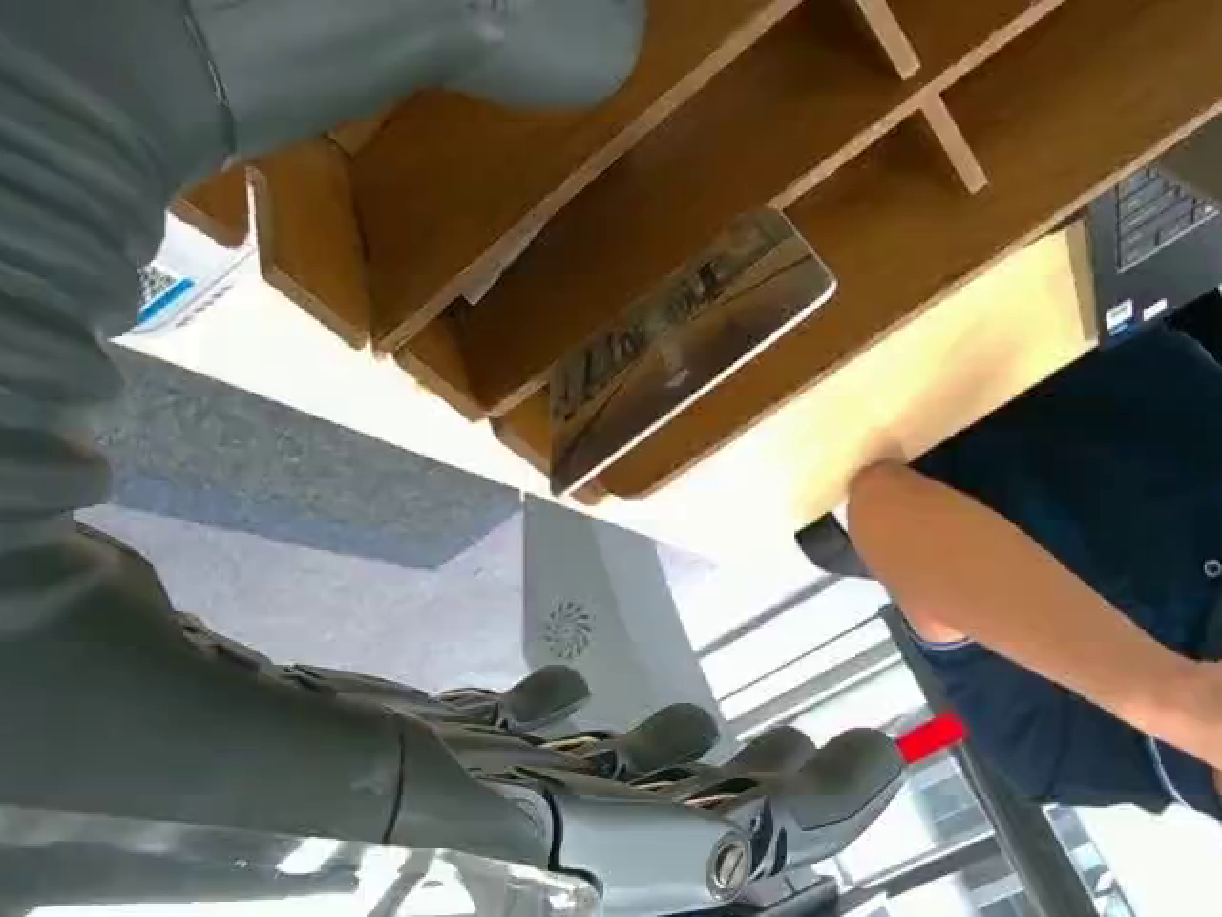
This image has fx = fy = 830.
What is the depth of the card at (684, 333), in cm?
14.0
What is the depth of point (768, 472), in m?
0.533
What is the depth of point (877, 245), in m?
0.162
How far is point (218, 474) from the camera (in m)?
1.569
